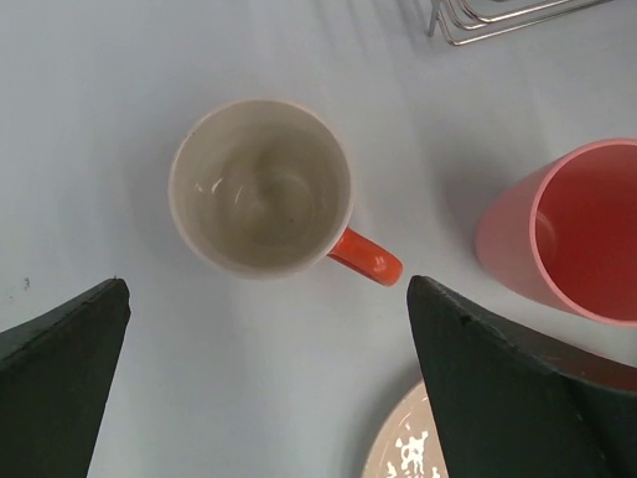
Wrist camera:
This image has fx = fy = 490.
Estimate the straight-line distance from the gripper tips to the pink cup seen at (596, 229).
21.2 cm from the fingertips.
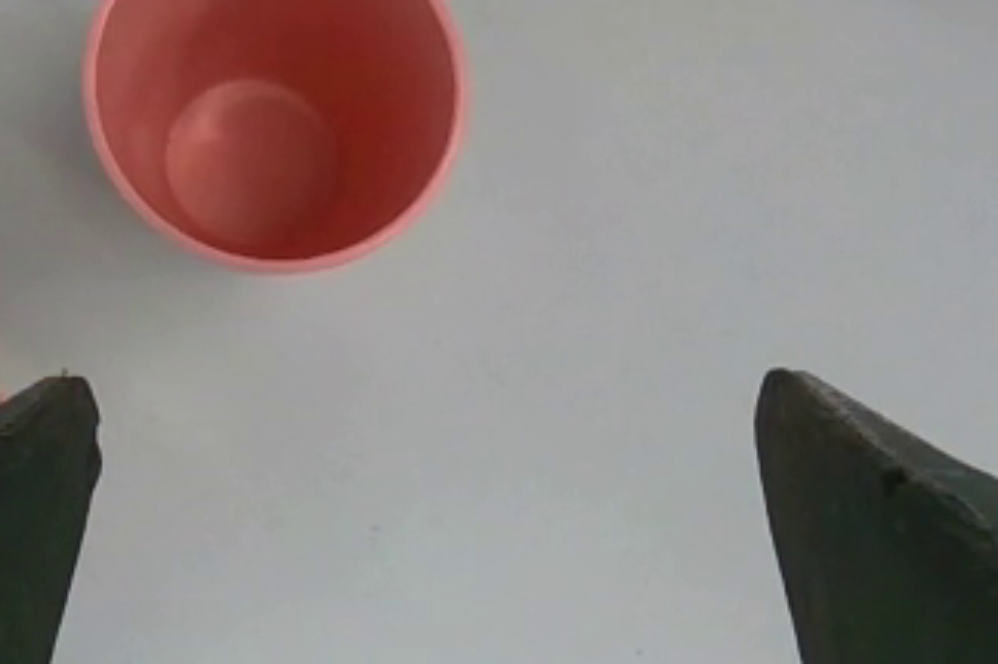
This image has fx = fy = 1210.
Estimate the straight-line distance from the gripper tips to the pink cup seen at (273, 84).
21.5 cm from the fingertips.
